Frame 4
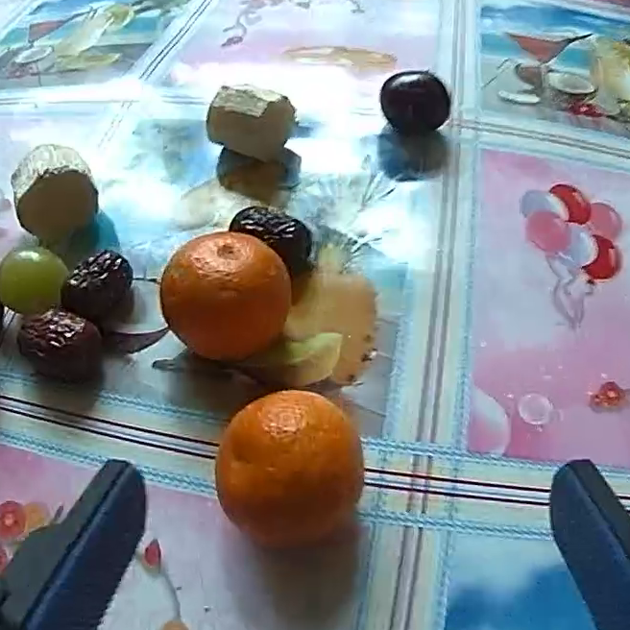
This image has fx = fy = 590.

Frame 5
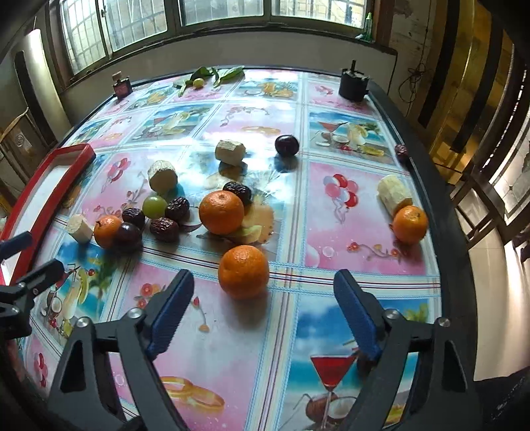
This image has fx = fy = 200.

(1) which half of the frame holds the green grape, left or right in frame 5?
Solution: left
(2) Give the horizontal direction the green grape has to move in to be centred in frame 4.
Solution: right
